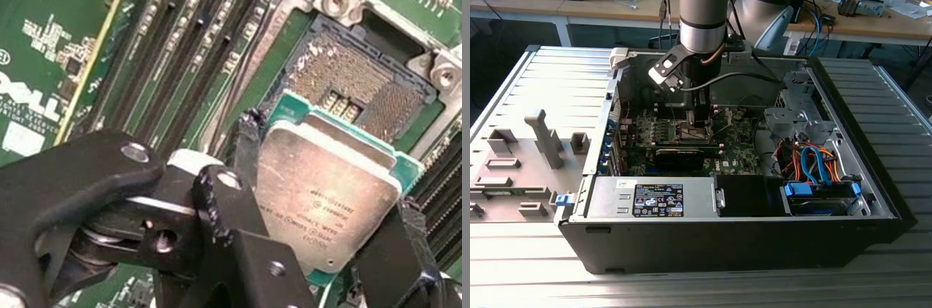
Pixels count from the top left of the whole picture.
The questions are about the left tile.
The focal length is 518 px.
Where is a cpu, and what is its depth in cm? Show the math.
Location: (325, 200)
Endpoints: (264, 138), (373, 229)
Span in pixels = √((373 - 264)² + (229 - 138)²) = 142 px
True span ≈ 4.0 cm
Depth = focal length · true span / span in pixels = 518 · 4.0 / 142 = 14.6 cm
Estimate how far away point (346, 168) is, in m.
0.14
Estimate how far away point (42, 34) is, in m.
0.17
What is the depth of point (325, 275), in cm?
16.3
